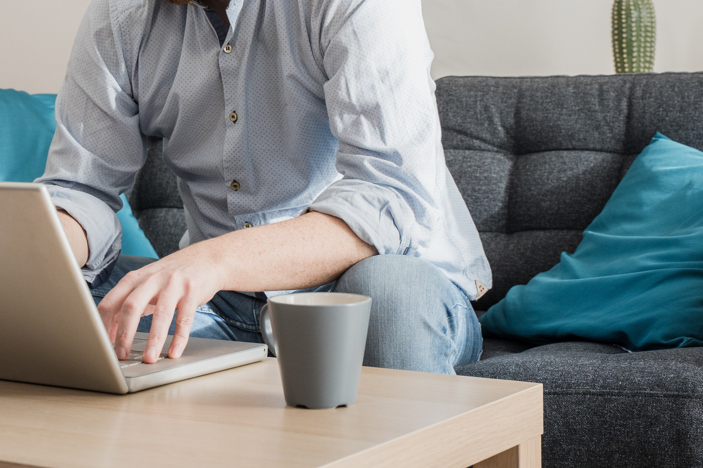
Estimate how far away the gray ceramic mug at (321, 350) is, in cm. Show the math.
Opposite edges: (315, 292), (315, 408)
Real size ≈ 7.9 cm
Size in the image = 408 − 292 = 116 px
Focal length ≈ 1170 px
Distance from the camera = focal length × real size ÷ size in the image = 1170 × 7.9 ÷ 116 = 79.7 cm
